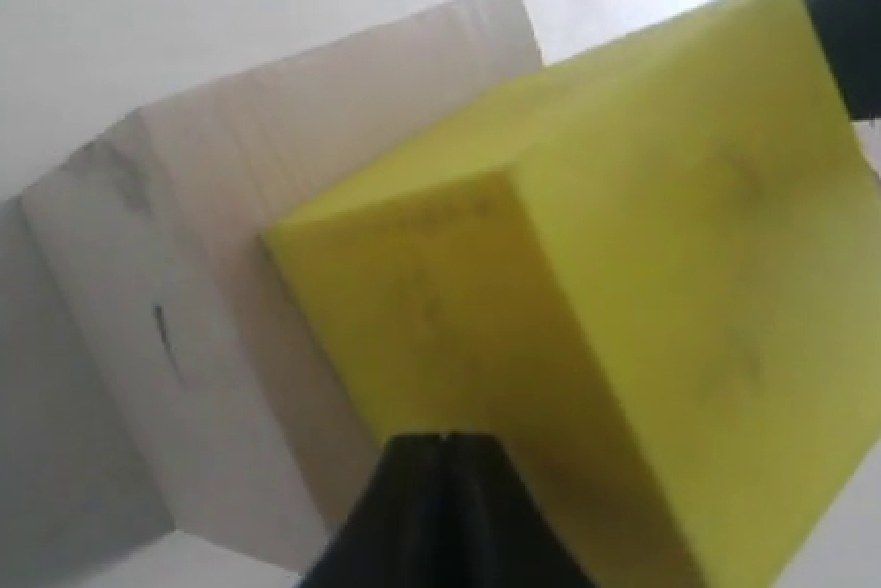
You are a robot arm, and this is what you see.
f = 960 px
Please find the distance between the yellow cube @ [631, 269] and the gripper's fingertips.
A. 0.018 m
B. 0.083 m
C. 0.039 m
C.
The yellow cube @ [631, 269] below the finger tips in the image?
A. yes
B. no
B.
